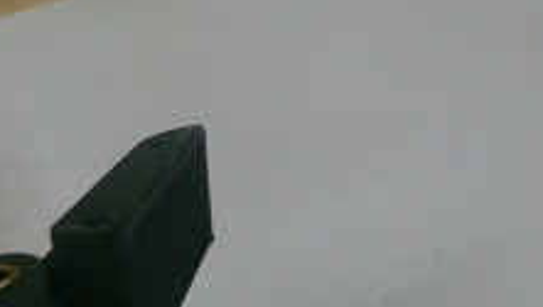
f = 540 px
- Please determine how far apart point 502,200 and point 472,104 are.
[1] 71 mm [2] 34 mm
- 1
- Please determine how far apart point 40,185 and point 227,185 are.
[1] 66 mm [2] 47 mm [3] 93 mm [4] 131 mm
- 3
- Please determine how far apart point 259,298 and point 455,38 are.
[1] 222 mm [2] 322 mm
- 1
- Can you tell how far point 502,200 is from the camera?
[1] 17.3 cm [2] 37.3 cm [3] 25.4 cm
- 3
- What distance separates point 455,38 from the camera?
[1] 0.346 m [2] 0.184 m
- 1
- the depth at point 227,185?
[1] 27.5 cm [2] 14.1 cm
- 1
